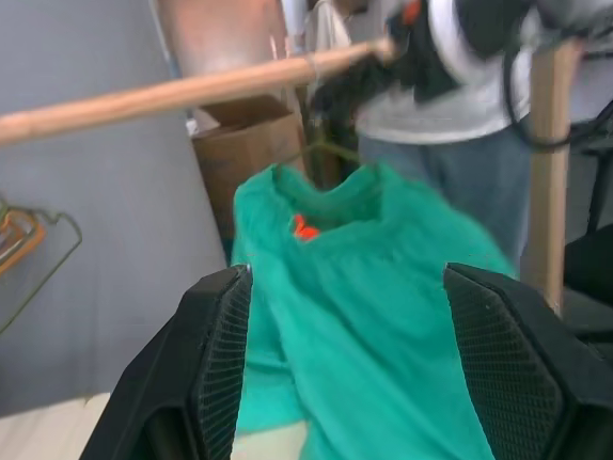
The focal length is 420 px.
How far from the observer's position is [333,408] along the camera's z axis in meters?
0.338

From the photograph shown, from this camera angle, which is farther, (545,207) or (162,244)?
(162,244)

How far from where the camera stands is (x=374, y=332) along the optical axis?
37.8 centimetres

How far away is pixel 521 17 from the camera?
253 millimetres

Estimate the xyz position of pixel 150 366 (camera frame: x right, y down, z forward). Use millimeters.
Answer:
(-25, 22, 67)

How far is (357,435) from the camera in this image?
0.316 m

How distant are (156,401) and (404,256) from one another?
0.341 metres

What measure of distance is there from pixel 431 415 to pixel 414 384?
0.029 meters

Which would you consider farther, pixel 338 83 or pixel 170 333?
pixel 338 83

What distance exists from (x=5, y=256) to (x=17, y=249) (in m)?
0.022

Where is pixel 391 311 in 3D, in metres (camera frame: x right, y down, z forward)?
(0.077, 0.074, 0.377)

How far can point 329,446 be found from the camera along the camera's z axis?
318mm

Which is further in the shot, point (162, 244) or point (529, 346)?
point (162, 244)

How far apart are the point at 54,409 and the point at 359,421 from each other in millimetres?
395

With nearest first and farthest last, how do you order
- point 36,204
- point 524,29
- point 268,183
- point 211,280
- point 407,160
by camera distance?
point 211,280, point 524,29, point 268,183, point 36,204, point 407,160

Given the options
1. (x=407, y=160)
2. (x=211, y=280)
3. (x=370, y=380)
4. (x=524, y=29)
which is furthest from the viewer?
(x=407, y=160)

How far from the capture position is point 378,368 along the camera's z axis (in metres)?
0.358

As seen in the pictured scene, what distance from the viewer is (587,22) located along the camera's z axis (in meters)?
0.240

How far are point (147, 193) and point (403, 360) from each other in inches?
24.86

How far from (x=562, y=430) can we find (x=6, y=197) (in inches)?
28.57

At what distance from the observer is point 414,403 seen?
0.333 metres

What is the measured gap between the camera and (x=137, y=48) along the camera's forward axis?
88.2 centimetres

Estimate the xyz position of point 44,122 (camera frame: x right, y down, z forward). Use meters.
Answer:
(-0.286, -0.118, 0.466)
